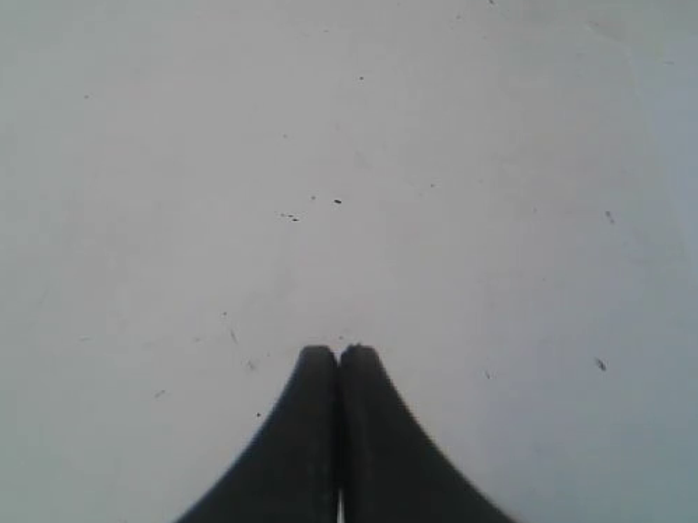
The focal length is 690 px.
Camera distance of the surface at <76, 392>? About 9.9 in.
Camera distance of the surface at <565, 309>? About 10.3 in.
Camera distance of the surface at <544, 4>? About 16.2 in.
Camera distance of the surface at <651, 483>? About 8.6 in.
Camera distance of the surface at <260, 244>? About 11.6 in.
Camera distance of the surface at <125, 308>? About 10.9 in.
